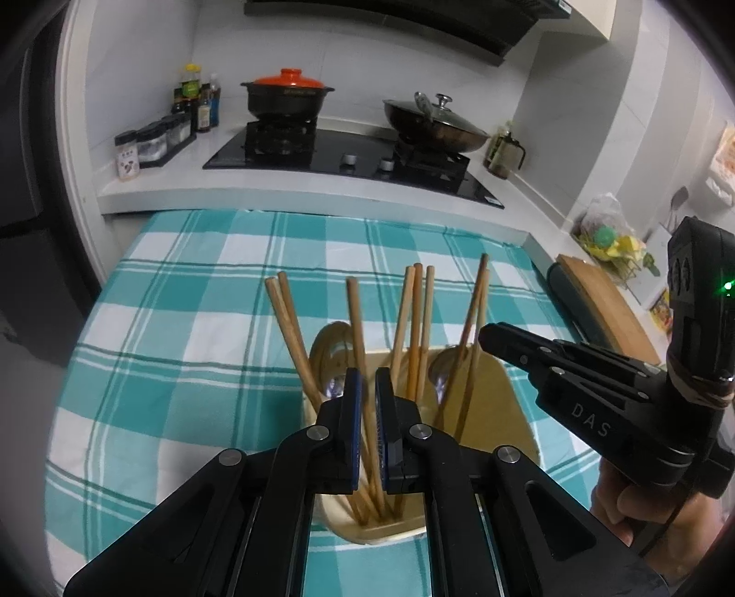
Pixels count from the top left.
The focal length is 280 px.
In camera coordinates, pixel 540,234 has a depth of sixty-three centimetres.
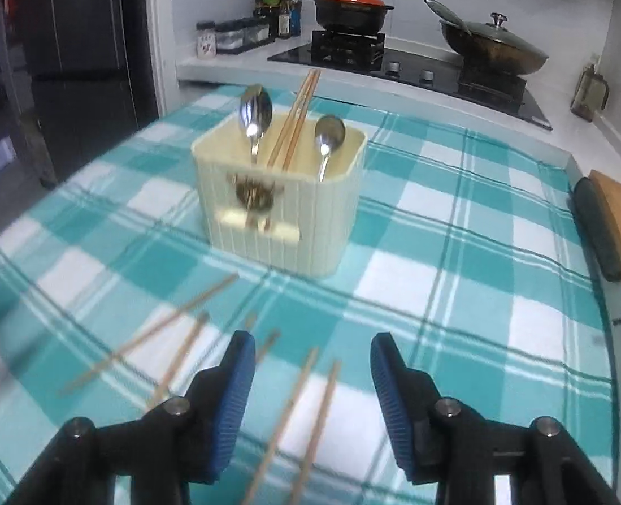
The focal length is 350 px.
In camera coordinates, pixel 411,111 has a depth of sixty-nine centimetres.
